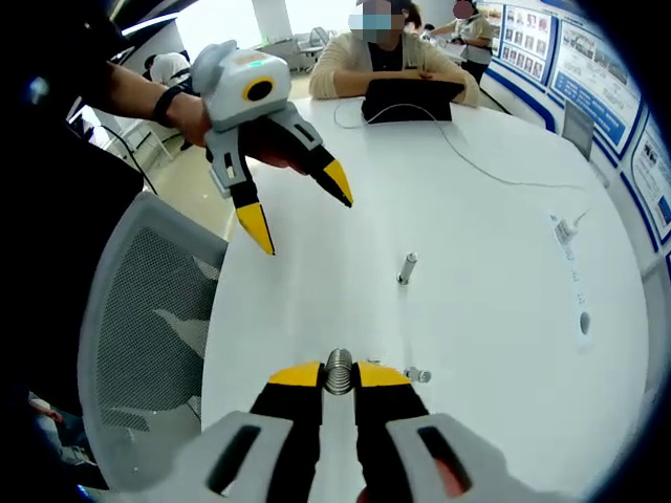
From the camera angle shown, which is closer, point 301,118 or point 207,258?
point 301,118

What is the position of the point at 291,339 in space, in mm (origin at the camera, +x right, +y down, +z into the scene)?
(-54, 90, 235)

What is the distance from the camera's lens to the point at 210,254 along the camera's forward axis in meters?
0.291

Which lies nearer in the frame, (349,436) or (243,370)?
(349,436)

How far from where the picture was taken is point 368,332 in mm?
232

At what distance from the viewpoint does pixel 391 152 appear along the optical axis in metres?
0.369

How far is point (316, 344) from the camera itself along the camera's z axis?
9.09 inches

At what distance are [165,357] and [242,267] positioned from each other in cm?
18.9

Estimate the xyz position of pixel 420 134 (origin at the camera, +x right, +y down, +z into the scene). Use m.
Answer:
(0.174, -0.269, 0.395)

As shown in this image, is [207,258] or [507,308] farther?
[207,258]

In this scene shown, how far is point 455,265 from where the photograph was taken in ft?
0.841

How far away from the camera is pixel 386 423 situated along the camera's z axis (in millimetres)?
55

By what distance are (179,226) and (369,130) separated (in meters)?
0.404

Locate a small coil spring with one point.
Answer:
[338,370]

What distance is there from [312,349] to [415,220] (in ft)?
0.706

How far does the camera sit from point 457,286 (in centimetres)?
24.4

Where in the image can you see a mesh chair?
[146, 346]

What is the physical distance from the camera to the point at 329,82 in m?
0.466

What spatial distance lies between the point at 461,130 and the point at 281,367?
59.1 cm
